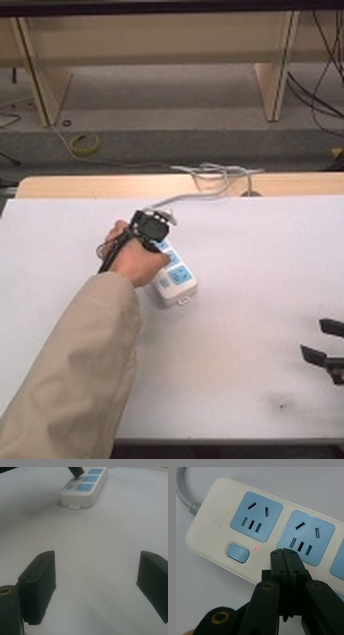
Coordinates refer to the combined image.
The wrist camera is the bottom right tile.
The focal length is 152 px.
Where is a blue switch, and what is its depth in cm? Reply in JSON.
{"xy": [237, 552], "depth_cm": 11.8}
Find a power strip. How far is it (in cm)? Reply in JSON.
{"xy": [216, 526], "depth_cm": 12.4}
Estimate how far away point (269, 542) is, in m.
0.115
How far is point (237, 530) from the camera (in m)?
0.121
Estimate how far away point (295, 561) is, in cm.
8.4
